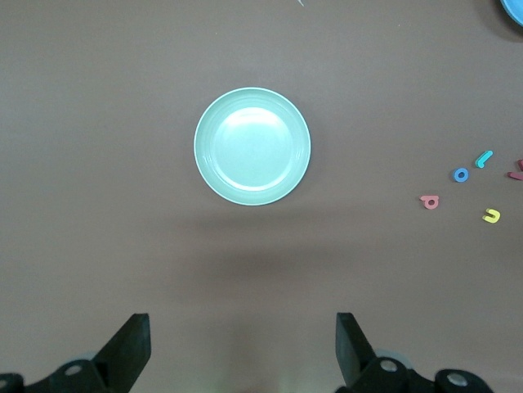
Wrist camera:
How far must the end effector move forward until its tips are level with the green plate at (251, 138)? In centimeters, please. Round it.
Counting only the direction the gripper points, the green plate at (251, 138) is ahead of the jaw tips by 40 centimeters.
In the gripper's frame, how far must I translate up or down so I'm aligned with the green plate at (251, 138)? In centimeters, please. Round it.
The up/down offset of the green plate at (251, 138) from the tool axis, in the end effector's frame, is 13 centimeters up.
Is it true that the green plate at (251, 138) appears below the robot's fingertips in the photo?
No.
